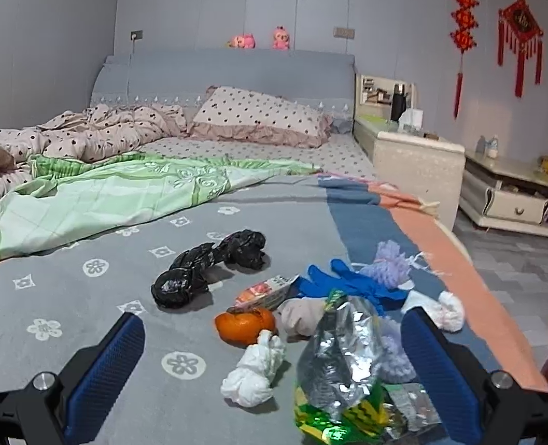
Q: If I drew a straight line from the foil snack bag located at (341, 369) to the bed located at (12, 338), how long would it be?
A: 37.7 cm
Q: How far away does the bed located at (12, 338) sit from the point where this was shot?
A: 27.2 cm
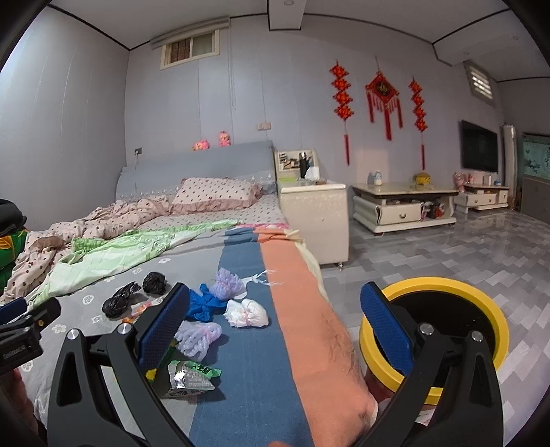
Q: If I drew a straight line from pixel (173, 92) to the yellow-rimmed bin located at (447, 309), how long would it be?
A: 313.5 cm
Q: How far away does the yellow-rimmed bin located at (447, 309) sit from the point where this was shot?
A: 29.6 cm
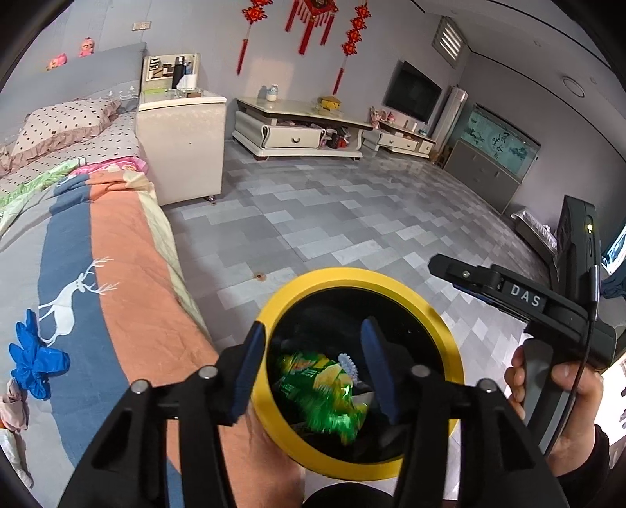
Q: If I drew a straight line from the white nightstand located at (179, 148) to pixel (121, 287), how long would it be?
A: 99.9 cm
Q: How far away does the white nightstand located at (179, 148) sit from the point where this was shot?
A: 93.8 cm
